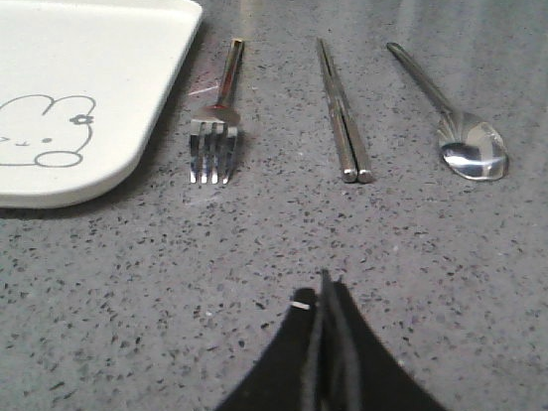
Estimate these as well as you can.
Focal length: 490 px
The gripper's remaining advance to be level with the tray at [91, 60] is nine inches.
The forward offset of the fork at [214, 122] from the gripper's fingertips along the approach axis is five inches.
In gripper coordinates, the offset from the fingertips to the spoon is three inches to the right, zero inches up and six inches forward.
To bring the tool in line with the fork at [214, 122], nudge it left.
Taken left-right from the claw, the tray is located six inches to the left.
